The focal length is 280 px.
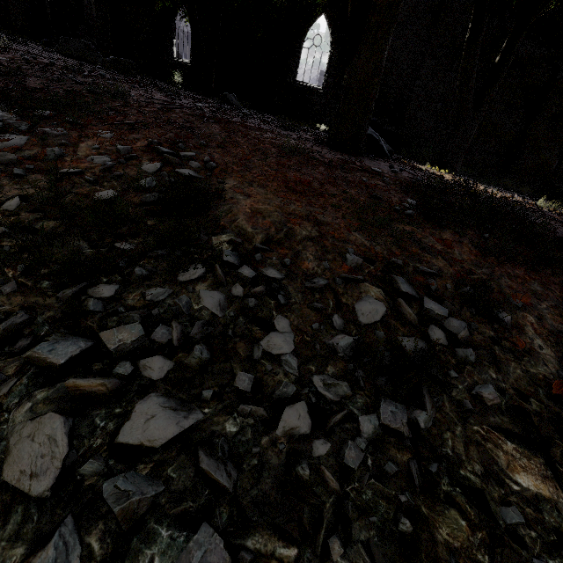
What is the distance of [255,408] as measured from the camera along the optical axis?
1.13 m

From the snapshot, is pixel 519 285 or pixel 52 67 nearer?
pixel 519 285

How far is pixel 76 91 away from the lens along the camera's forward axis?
3492mm

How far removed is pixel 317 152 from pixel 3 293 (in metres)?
3.12

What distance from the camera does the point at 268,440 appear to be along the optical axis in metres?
1.08

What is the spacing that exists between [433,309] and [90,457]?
5.87 feet

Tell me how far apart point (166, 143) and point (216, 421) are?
2.75 m

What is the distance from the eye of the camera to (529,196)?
7762mm

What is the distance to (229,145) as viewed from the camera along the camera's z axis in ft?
9.91

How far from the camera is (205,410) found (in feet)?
3.67

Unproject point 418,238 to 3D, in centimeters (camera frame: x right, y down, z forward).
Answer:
(114, -36, 234)

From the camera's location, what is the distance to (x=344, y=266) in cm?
191

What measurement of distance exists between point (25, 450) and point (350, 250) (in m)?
1.91

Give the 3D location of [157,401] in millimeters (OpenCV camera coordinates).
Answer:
(-482, 468, 1098)

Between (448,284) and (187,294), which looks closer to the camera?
(187,294)

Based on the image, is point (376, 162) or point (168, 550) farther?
point (376, 162)

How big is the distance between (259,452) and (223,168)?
7.80ft

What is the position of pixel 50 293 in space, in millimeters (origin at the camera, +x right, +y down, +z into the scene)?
(-1134, 58, 1383)

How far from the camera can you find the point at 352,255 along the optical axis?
196 centimetres

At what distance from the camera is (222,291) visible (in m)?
1.58

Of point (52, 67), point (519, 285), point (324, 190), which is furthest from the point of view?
point (52, 67)

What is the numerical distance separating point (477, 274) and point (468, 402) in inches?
46.8

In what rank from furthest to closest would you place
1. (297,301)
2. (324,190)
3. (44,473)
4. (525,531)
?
(324,190)
(297,301)
(525,531)
(44,473)
